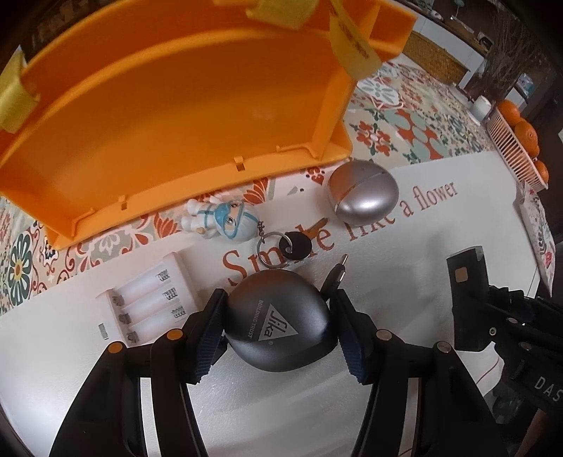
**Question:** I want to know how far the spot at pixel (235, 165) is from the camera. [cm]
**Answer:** approximately 15.0 centimetres

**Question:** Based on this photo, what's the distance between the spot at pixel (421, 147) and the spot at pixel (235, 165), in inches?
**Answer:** approximately 9.1 inches

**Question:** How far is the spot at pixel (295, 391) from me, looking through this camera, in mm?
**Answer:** approximately 118 millimetres

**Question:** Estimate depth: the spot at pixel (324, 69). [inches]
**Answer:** approximately 3.6 inches

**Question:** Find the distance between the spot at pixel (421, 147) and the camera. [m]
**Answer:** approximately 0.212 metres

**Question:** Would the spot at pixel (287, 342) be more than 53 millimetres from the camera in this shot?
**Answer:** yes

